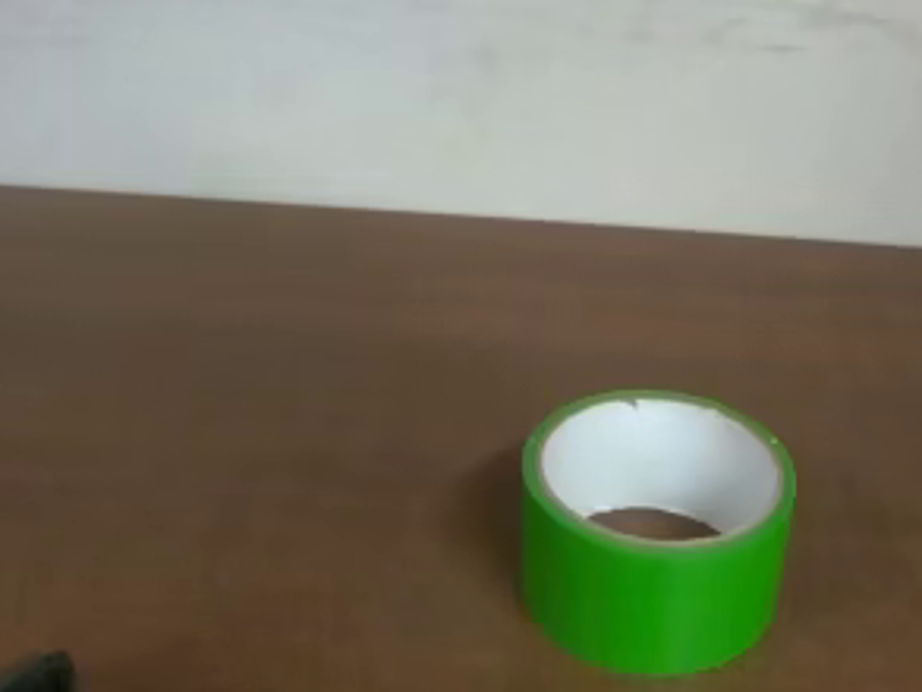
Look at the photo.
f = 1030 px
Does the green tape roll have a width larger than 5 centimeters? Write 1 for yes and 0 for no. 1
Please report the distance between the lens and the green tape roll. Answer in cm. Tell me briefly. Looks like 30.3 centimeters.
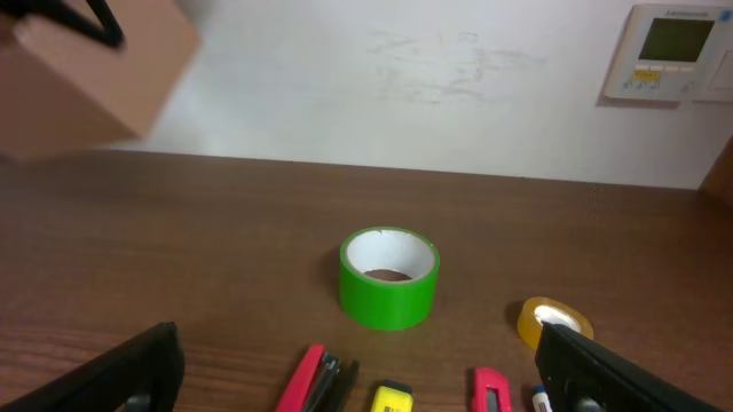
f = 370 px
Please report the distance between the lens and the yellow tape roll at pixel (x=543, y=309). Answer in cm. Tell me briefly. Looks like 32.5 centimeters.
